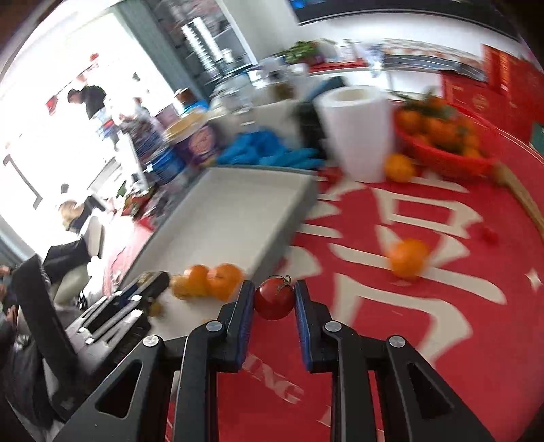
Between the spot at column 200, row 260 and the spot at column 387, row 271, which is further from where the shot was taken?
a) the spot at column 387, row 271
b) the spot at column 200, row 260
b)
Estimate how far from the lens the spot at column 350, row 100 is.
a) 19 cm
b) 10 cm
a)
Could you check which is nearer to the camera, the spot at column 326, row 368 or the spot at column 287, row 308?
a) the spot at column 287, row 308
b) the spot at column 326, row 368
b)
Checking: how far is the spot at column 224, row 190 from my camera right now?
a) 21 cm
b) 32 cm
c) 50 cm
b)
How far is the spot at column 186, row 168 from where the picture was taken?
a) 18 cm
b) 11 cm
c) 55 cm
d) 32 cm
d)
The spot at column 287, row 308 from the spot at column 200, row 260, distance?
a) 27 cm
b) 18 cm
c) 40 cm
b)
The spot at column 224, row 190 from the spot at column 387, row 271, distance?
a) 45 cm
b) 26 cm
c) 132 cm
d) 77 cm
b)
